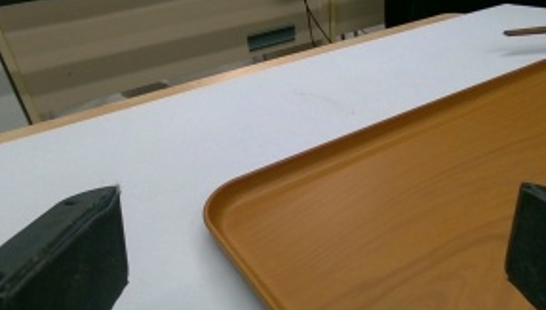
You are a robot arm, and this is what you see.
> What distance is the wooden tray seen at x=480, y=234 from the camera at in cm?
20.2 centimeters
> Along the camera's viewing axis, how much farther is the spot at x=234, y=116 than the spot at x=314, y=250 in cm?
16.7 centimeters
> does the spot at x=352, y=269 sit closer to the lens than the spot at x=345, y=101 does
Yes
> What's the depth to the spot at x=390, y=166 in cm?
26.7 centimeters
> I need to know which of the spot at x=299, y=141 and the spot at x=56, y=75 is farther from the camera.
The spot at x=56, y=75
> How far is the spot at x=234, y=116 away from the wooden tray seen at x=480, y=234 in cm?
23.1 centimeters
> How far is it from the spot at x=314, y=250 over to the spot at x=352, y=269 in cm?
2.3 centimeters
